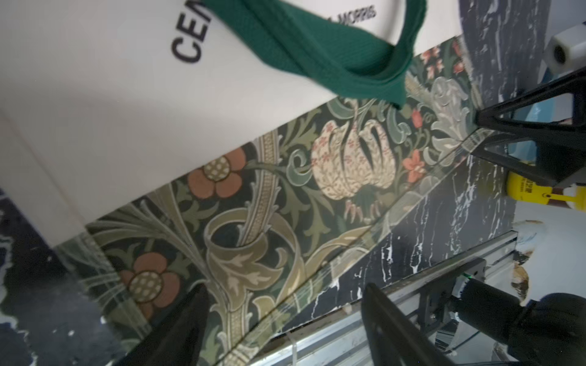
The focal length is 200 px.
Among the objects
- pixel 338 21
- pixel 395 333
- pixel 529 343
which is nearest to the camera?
pixel 395 333

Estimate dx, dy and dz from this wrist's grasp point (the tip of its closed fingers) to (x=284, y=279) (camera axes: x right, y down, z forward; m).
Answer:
(-0.001, 0.017, 0.051)

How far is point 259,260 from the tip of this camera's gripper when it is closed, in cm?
4.3

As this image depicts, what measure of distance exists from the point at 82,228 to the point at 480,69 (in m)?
0.447

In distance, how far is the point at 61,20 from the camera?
8.0 cm

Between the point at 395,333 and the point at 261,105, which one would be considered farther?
the point at 261,105

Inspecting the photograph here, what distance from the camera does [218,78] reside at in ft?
0.340

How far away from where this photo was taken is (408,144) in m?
0.182

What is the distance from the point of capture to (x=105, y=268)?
0.100 m

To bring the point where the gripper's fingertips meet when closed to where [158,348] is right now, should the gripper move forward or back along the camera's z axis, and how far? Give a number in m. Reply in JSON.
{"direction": "back", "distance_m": 0.036}

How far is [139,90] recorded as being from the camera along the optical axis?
3.68 inches

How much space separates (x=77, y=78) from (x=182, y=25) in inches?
1.91

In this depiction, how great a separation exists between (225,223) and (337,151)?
8.8 cm

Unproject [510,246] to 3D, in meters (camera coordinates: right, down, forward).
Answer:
(0.502, 0.143, 0.457)

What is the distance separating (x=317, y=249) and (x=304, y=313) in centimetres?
6.3

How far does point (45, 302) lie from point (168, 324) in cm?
8.1

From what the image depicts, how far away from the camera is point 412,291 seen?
26.5 cm

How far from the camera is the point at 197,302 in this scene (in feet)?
0.271

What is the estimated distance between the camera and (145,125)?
97 mm

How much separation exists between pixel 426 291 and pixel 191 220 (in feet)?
1.030

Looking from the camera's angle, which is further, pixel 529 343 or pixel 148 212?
pixel 529 343

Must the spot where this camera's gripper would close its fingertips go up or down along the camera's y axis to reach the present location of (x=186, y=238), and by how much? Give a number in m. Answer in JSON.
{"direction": "up", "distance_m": 0.019}

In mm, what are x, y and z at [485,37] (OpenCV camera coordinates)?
(274, -182, 282)

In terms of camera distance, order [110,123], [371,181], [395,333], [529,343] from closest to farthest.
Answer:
[395,333] < [110,123] < [371,181] < [529,343]

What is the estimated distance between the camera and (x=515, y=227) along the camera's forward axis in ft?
1.516

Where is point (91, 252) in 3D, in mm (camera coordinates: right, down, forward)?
(-93, 33, 97)
